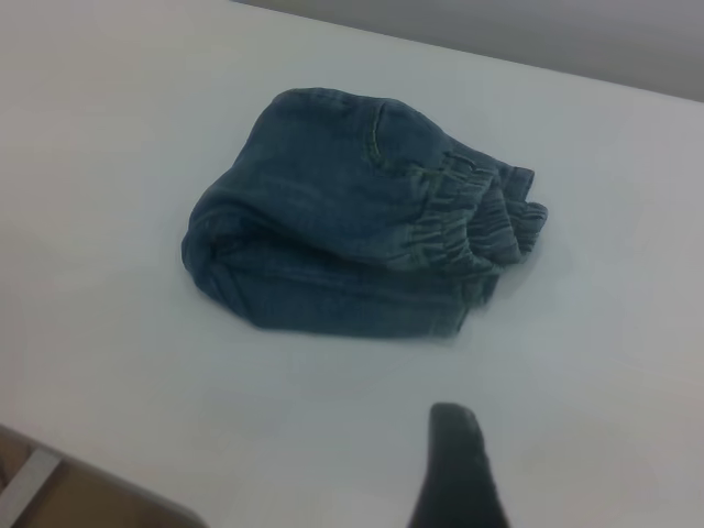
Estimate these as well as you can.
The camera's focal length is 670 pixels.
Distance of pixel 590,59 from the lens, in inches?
30.6 in
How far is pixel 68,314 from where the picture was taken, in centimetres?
52.8 cm
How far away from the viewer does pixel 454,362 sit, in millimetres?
501 mm
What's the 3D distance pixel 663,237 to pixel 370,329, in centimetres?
27.6 cm
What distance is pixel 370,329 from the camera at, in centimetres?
50.8 cm
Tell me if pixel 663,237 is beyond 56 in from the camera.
No
